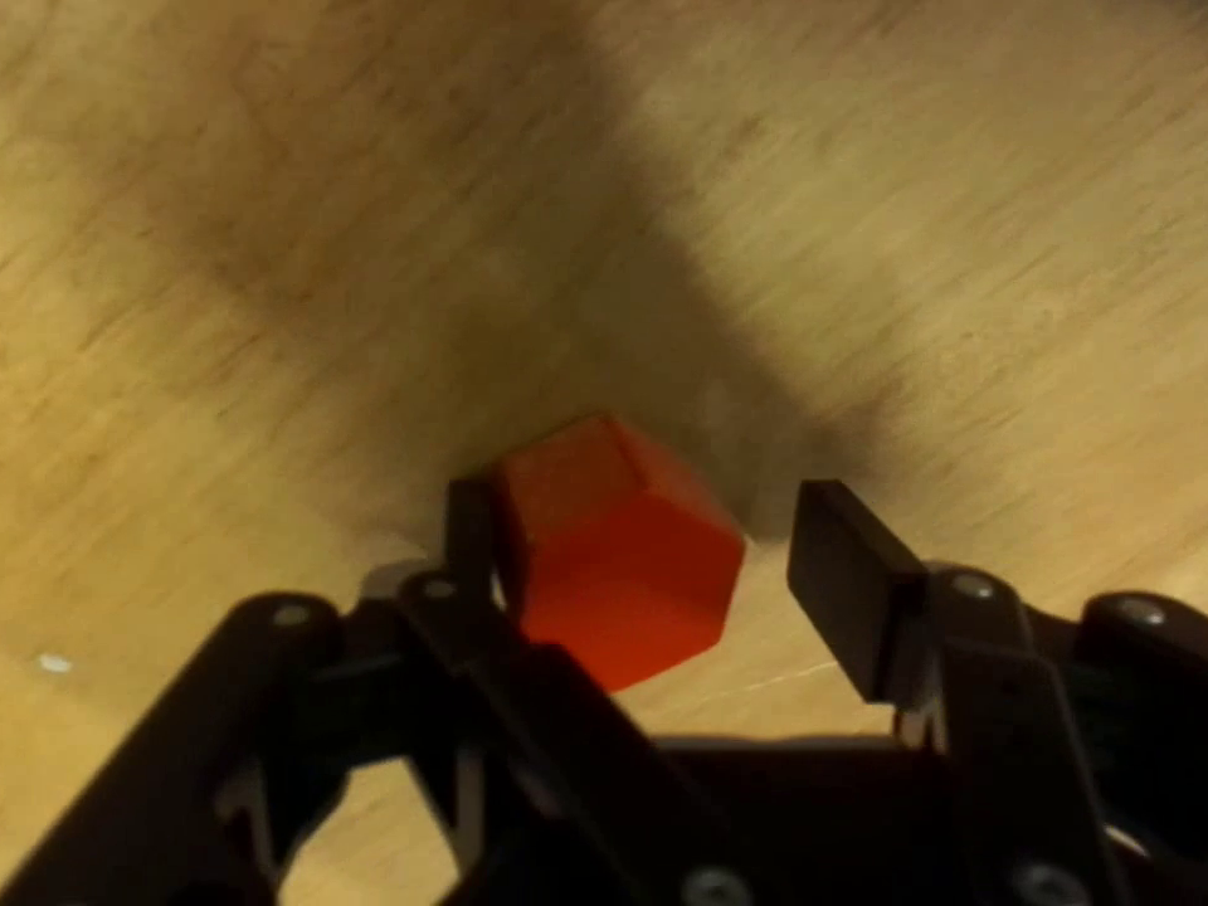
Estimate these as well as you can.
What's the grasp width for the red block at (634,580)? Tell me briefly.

About 3.5 centimetres, judging by the image.

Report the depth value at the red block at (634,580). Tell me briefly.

I'd estimate 13.8 centimetres.

